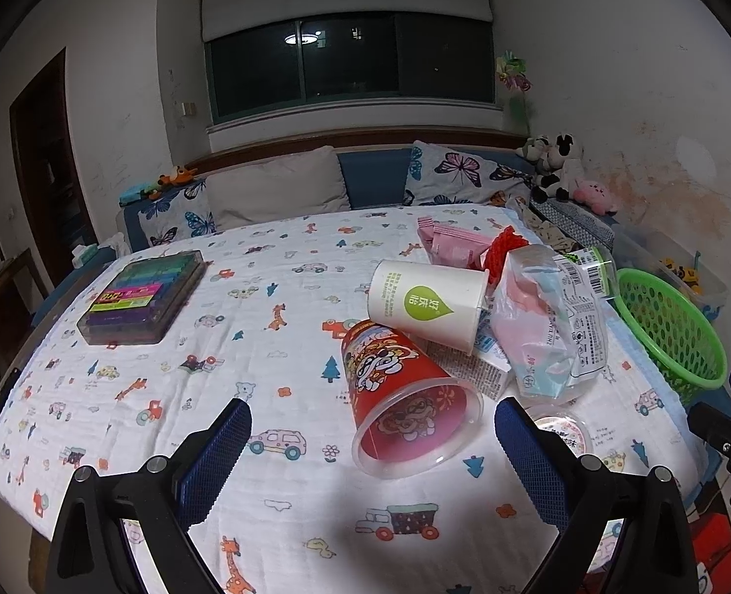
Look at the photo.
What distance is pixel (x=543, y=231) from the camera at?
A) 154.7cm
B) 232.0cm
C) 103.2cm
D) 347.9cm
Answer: C) 103.2cm
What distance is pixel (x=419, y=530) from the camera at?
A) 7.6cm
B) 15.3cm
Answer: B) 15.3cm
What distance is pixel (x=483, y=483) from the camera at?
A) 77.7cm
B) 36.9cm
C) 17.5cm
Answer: C) 17.5cm
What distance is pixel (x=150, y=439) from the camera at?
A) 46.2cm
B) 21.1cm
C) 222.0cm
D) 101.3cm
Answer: B) 21.1cm
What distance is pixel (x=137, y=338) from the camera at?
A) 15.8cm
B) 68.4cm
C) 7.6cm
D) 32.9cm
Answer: D) 32.9cm
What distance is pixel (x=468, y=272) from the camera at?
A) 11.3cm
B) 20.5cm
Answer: B) 20.5cm
